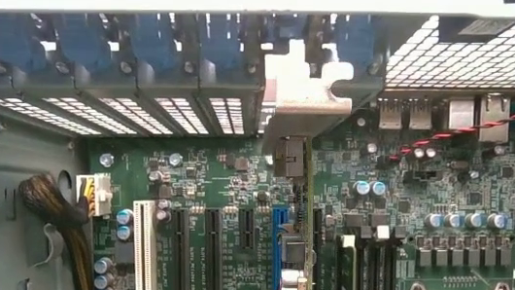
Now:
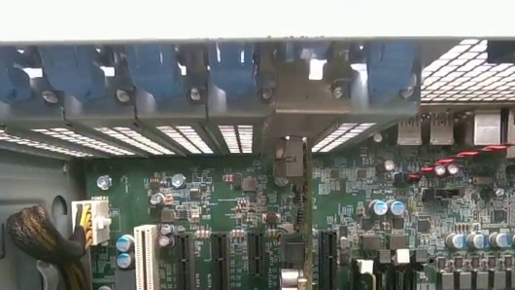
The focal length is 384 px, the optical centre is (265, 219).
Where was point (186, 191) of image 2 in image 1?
[182, 169]
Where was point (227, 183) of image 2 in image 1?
[221, 163]
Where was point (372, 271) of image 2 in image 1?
[354, 245]
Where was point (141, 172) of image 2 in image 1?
[141, 151]
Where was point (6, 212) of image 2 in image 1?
[18, 179]
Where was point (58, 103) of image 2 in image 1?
[69, 73]
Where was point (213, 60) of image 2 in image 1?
[204, 36]
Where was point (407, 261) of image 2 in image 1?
[387, 237]
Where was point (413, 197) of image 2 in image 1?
[395, 178]
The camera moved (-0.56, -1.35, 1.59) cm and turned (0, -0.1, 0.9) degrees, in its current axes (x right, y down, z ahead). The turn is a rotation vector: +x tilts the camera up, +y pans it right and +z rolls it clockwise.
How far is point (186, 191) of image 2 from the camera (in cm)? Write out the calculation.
Match in image 1: (182, 169)
Lens distortion: small
Without the rotation = (182, 169) rotated by (0, 0.1, -0.9) degrees = (182, 170)
Disparity in y = 170 − 191 = -21 px
Pixels from centre = 170 − 219 = -49 px
Depth = (focal length × move down − pixels from centre × move ahead) / disparity = (384 × (-1.35) − (-49) × 1.59) / (-21) = (-518.4 − (-77.91)) / (-21) = -440.49 / (-21) = 21.0 cm
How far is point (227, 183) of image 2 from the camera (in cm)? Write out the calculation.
Match in image 1: (221, 163)
Lens distortion: small
Without the rotation = (221, 163) rotated by (0, 0.1, -0.9) degrees = (221, 164)
Disparity in y = 164 − 183 = -19 px
Pixels from centre = 164 − 219 = -55 px
Depth = (focal length × move down − pixels from centre × move ahead) / disparity = (384 × (-1.35) − (-55) × 1.59) / (-19) = (-518.4 − (-87.45)) / (-19) = -430.95 / (-19) = 22.7 cm
